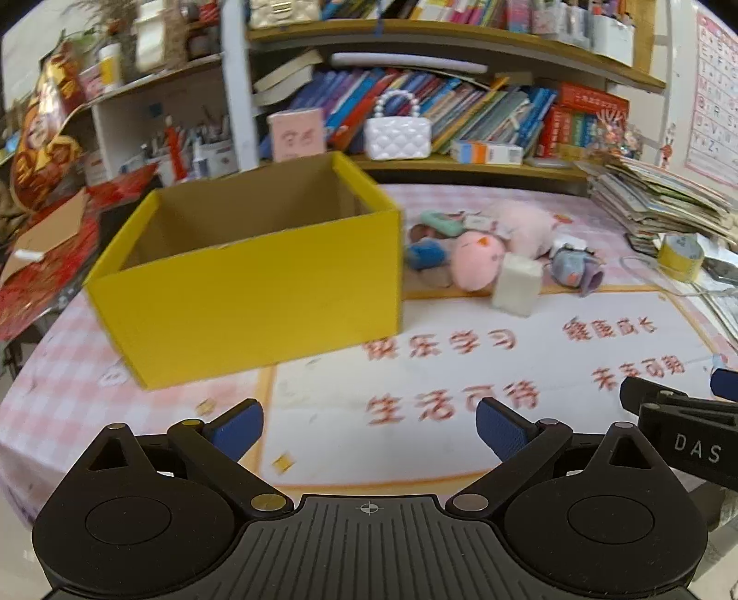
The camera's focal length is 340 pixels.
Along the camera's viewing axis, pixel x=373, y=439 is twenty-three centimetres out.
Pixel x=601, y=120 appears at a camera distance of fifty-five centimetres.
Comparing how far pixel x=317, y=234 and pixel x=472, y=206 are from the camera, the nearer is pixel x=317, y=234.
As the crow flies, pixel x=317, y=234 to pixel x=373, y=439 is fourteen centimetres.
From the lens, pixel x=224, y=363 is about twenty-six centimetres away.
